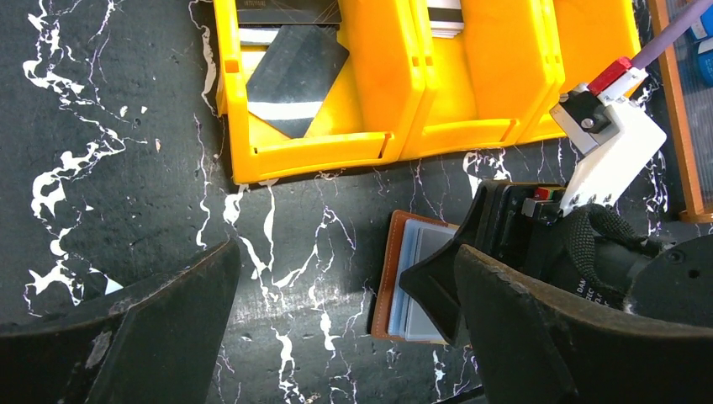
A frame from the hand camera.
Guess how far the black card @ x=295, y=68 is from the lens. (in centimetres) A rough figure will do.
27

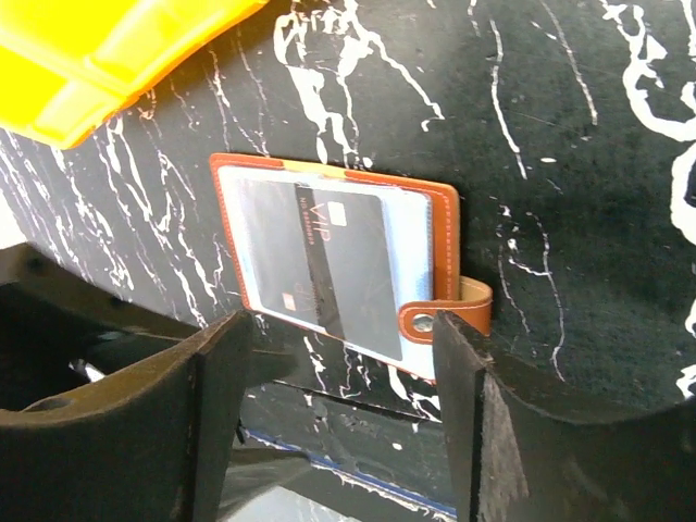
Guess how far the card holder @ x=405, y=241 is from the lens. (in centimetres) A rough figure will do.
21

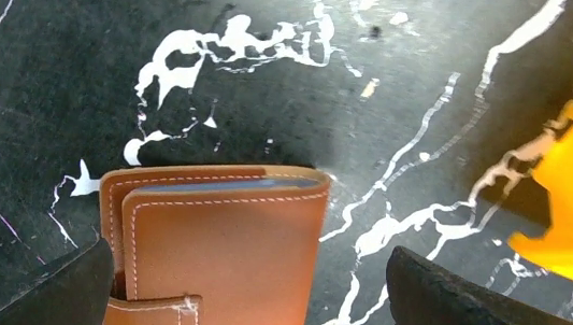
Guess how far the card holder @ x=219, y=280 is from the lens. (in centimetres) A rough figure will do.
16

